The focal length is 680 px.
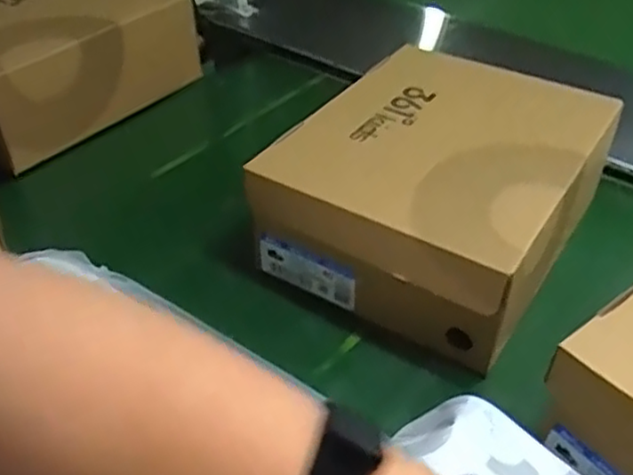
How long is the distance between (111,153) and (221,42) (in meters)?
0.29

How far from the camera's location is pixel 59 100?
73.1 cm

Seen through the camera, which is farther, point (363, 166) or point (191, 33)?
point (191, 33)

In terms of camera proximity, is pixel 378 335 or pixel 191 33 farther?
pixel 191 33

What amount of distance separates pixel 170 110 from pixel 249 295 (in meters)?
0.32

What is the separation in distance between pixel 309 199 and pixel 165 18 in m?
0.34

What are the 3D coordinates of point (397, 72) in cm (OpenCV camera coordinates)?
(8.0, -16.1, 66.8)

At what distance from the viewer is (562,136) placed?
593mm

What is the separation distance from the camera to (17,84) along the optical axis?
26.52 inches

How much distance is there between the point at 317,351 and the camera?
0.59 m

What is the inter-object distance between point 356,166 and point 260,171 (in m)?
0.08

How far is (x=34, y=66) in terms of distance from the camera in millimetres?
676

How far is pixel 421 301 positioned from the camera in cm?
55.0

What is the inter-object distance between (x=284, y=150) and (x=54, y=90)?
11.24 inches

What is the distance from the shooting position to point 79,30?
2.260 feet

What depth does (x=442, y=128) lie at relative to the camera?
2.019 ft

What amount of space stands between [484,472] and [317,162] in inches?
12.15

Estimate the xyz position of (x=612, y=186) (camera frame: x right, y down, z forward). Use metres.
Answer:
(0.303, -0.052, 0.699)

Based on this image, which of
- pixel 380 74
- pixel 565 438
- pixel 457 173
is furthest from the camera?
pixel 380 74

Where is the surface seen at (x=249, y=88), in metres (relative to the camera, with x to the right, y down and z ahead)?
(-0.086, -0.191, 0.877)

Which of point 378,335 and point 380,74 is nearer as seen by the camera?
point 378,335

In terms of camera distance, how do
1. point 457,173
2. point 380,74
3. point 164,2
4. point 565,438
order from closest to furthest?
1. point 565,438
2. point 457,173
3. point 380,74
4. point 164,2

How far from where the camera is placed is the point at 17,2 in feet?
2.44
